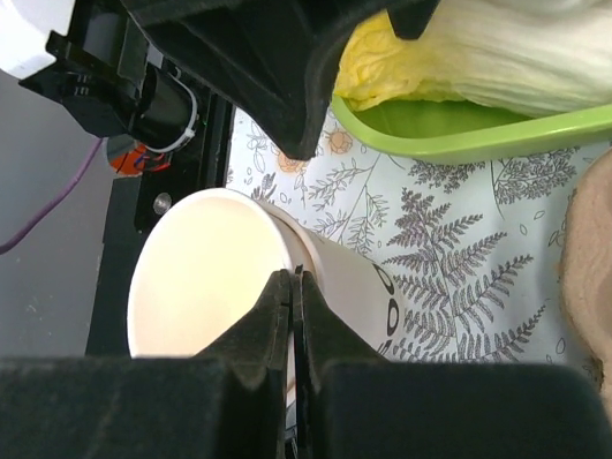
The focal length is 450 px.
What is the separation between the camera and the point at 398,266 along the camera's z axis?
296 millimetres

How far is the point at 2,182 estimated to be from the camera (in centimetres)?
53.0

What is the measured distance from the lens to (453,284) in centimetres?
27.8

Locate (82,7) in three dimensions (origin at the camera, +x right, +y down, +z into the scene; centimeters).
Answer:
(-14.1, -14.0, 27.9)

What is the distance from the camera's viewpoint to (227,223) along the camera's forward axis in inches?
7.72

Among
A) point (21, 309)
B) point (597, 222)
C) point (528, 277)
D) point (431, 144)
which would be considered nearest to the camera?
point (597, 222)

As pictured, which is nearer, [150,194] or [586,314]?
[586,314]

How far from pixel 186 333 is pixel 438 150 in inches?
5.67

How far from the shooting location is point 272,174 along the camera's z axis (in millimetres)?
357

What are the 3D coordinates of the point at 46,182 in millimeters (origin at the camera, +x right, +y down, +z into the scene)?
(-286, -51, 489)

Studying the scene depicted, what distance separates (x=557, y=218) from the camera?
0.860 feet

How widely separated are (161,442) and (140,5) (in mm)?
126

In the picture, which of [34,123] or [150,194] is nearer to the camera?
[150,194]

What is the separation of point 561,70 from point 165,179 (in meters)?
0.315

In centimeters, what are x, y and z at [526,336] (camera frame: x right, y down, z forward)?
(12.3, 6.0, 25.5)

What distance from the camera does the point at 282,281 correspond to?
0.429 ft

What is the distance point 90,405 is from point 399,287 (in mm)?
272

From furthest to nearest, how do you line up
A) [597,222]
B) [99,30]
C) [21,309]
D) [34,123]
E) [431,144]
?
[34,123]
[21,309]
[99,30]
[431,144]
[597,222]

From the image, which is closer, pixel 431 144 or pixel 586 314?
pixel 586 314

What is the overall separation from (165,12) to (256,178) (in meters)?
0.245

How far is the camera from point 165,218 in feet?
0.609

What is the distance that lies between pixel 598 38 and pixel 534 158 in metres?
0.084

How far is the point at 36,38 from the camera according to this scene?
0.257m
